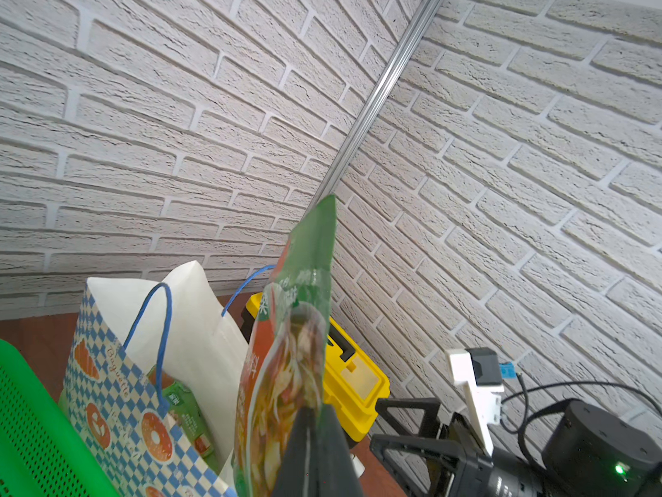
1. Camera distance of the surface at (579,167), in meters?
Around 0.54m.
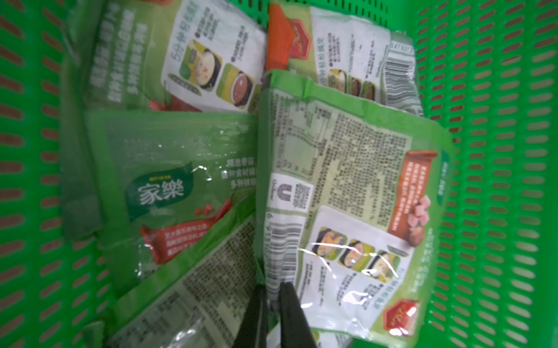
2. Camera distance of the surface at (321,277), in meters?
Around 0.11m.
